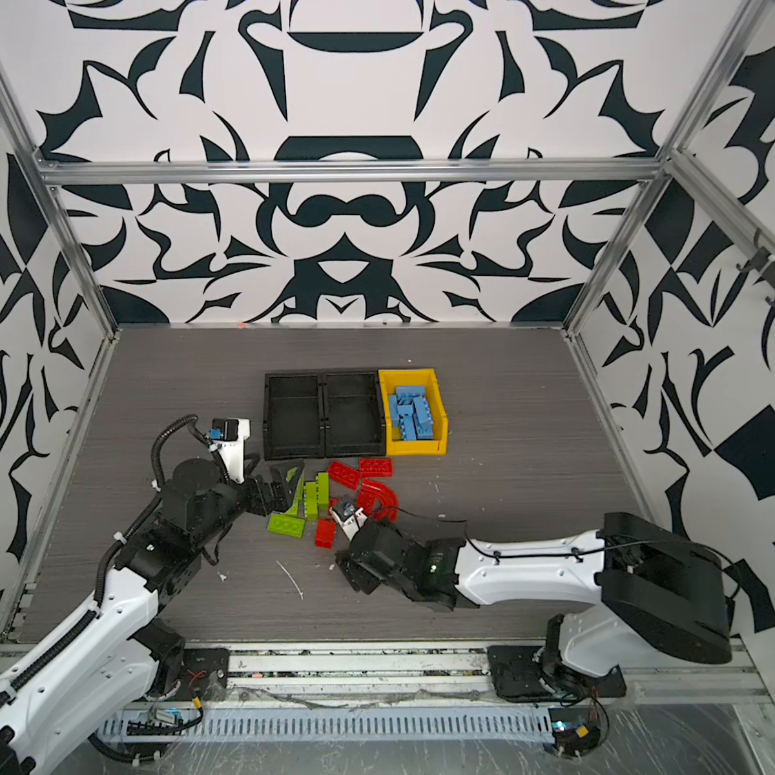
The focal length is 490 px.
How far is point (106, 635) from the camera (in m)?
0.502
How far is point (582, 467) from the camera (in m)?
1.002
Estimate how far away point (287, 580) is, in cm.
85.0
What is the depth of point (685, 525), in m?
0.919
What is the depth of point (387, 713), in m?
0.725
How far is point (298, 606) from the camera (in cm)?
82.4
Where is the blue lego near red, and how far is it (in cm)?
(421, 411), 101.6 cm
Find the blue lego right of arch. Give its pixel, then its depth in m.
(423, 429), 1.024 m
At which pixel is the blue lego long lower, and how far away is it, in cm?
(402, 411), 102.9 cm
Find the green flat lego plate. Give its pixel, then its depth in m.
(299, 507), 0.915 m
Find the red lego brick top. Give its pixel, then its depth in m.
(369, 467), 0.973 m
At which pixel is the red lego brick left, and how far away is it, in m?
(339, 473), 0.962 m
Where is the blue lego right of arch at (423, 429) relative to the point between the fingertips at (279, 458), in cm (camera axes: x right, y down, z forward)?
28.3, -2.4, 23.5
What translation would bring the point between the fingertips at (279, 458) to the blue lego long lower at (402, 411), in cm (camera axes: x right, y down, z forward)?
23.9, -6.0, 23.9
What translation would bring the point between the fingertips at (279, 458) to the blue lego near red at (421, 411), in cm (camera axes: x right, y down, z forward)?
27.6, -6.2, 22.6
